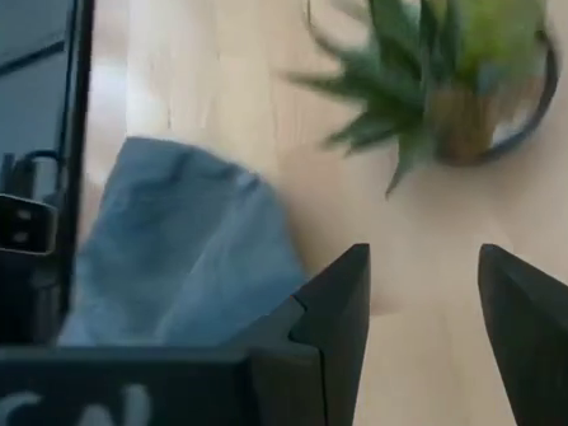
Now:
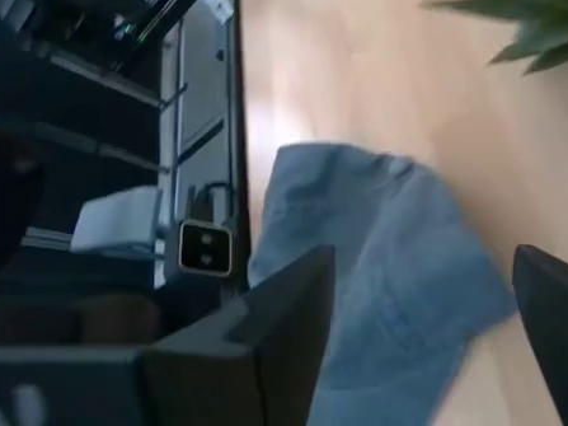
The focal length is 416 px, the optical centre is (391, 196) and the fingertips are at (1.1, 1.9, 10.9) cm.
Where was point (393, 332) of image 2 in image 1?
[213, 329]
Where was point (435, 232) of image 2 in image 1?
[264, 248]
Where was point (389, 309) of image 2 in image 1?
[215, 310]
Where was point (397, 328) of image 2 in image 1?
[217, 326]
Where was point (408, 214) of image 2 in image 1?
[245, 228]
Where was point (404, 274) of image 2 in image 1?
[233, 281]
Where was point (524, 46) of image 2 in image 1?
[348, 130]
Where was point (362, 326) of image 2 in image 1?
[188, 322]
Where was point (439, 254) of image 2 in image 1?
[263, 270]
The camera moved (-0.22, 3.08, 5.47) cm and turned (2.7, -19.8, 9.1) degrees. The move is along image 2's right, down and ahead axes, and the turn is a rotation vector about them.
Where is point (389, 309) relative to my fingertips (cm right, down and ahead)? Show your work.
In image 1: (215, 310)
Lens distortion: small
Corrected for the turn = (215, 310) rotated by (-2.7, 19.8, -9.1) degrees = (386, 336)
Shift in y = 336 - 309 = 27 px
Pixels from centre = 336 - 196 = 140 px
Depth = (focal length * move down - pixels from centre * move ahead) / shift = (416 * 3.08 - 140 * 5.47) / 27 = (1281.28 - 765.8) / 27 = 515.48 / 27 = 19.1 cm
Right of the camera = (x - centre x) * depth / focal length = (389 - 391) * 19.1 / 416 = -0.1 cm
Down from the camera = (y - centre y) * depth / focal length = (309 - 196) * 19.1 / 416 = 5.2 cm
Offset = (right, down, depth) - fingertips = (-0.1, 5.2, 19.1) - (1.1, 1.9, 10.9) = (-1.2, 3.3, 8.2) cm
Between the fingers? no
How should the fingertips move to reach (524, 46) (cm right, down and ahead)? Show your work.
In image 1: (348, 130)
Lens distortion: small
Corrected for the turn = (348, 130) rotated by (-2.7, 19.8, -9.1) degrees = (484, 145)
Shift in y = 145 - 46 = 99 px
Pixels from centre = 145 - 196 = -51 px
Depth = (focal length * move down - pixels from centre * move ahead) / shift = (416 * 3.08 - (-51) * 5.47) / 99 = (1281.28 - (-278.97)) / 99 = 1560.25 / 99 = 15.8 cm
Right of the camera = (x - centre x) * depth / focal length = (524 - 391) * 15.8 / 416 = 5.1 cm
Down from the camera = (y - centre y) * depth / focal length = (46 - 196) * 15.8 / 416 = -5.7 cm
Offset = (right, down, depth) - fingertips = (5.1, -5.7, 15.8) - (1.1, 1.9, 10.9) = (4.0, -7.6, 4.9) cm
Between the fingers? no
